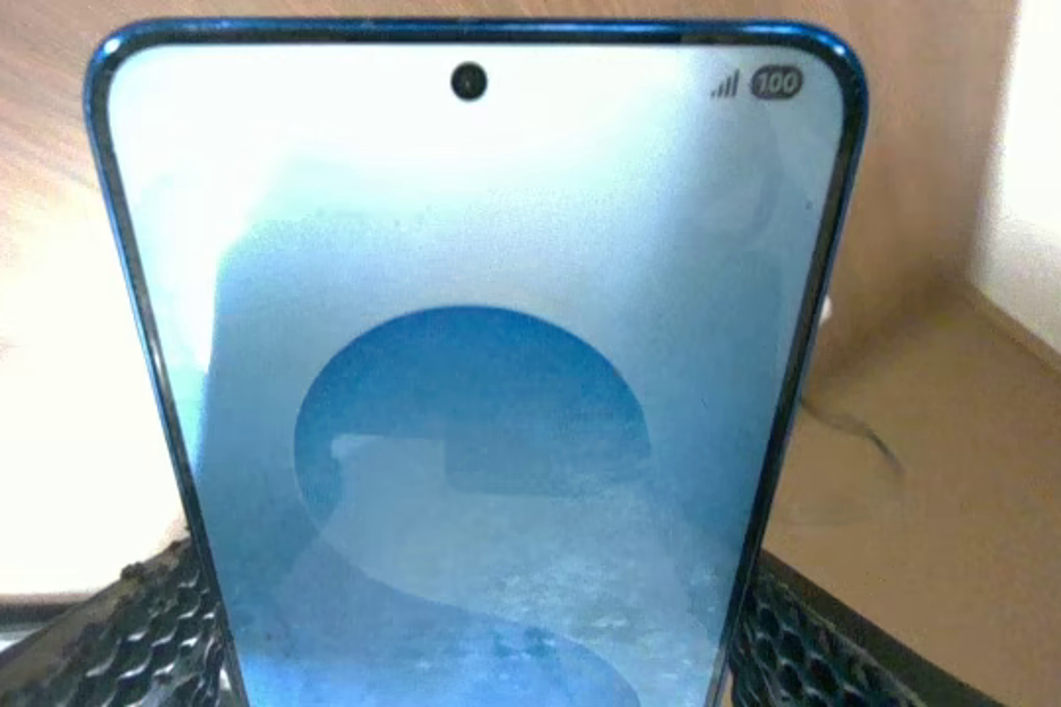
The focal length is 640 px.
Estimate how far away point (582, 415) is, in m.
0.07
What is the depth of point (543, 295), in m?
0.07
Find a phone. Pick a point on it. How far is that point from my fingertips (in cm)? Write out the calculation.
Where the fingertips would meet: at (482, 580), depth ≈ 9.5 cm
Phone: at (480, 224), depth ≈ 6.6 cm
Ahead = object depth - fingertip depth = 6.6 - 9.5 = -2.9 cm
Right of the fingertips ≈ 0.0 cm
Down from the fingertips ≈ -4.7 cm
Total distance = √(ahead² + right² + down²) = √((-2.9)² + 0.0² + (-4.7)²) = 5.5 cm
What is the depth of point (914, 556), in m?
0.76
